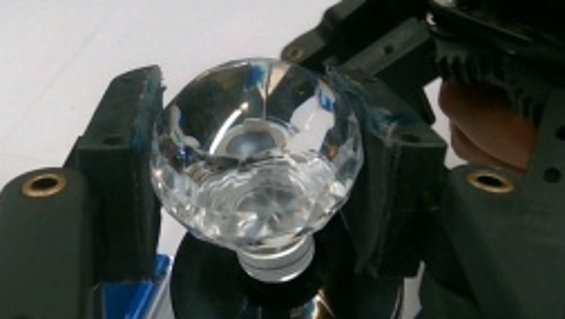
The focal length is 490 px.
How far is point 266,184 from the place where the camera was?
85mm

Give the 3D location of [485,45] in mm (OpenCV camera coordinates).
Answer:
(52, -30, 133)

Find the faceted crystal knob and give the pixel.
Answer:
(255,152)

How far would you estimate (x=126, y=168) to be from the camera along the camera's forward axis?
7.9 centimetres

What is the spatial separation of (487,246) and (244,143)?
0.137ft

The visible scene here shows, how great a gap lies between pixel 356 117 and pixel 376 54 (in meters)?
0.054

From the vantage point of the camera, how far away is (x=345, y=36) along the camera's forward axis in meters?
0.151

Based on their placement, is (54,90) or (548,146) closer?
(548,146)

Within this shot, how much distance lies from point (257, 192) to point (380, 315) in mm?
48

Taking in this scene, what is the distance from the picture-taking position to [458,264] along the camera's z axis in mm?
78

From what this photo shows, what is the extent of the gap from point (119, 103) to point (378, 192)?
5.2cm

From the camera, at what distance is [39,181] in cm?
7.6

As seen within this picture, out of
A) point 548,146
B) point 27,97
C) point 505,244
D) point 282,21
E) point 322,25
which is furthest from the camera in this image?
point 282,21

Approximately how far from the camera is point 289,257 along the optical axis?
96mm

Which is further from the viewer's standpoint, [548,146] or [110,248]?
[548,146]

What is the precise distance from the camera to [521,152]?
0.152 meters

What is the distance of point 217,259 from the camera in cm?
12.1

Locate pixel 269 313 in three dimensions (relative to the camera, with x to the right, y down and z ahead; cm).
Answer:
(-0.4, 3.6, 11.4)
